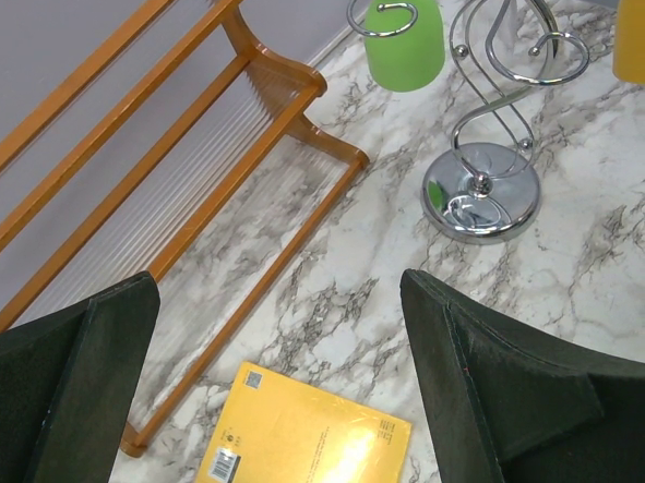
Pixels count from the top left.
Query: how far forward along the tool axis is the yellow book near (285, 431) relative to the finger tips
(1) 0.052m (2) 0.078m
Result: 1
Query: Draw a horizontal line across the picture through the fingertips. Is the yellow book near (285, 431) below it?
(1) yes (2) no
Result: 1
